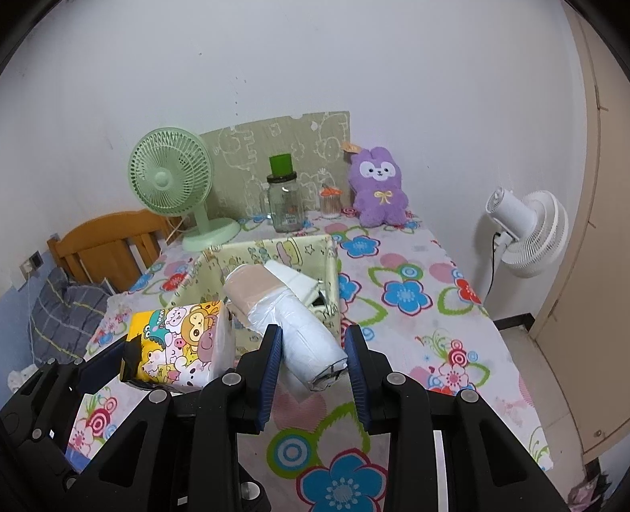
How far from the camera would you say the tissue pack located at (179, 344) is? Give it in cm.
11.0 cm
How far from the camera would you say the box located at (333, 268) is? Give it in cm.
27.9 cm
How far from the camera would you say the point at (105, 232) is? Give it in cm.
71.1 cm
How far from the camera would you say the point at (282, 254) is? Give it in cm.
35.8 cm
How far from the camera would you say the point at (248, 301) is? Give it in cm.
13.3 cm
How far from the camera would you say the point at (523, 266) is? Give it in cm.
50.8 cm
